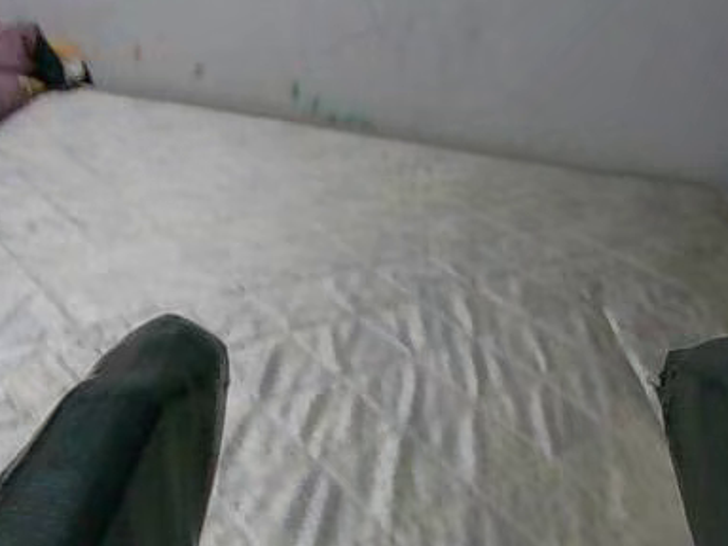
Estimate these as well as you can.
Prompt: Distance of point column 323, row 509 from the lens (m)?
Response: ~0.623 metres.

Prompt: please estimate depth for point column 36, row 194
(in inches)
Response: ~42.9 inches.

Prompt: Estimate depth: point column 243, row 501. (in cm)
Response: ~62.1 centimetres.

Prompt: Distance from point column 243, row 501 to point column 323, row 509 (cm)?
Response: ~6.5 centimetres.

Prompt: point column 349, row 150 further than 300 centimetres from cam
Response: No.

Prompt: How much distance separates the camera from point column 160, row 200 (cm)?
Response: ~111.6 centimetres.

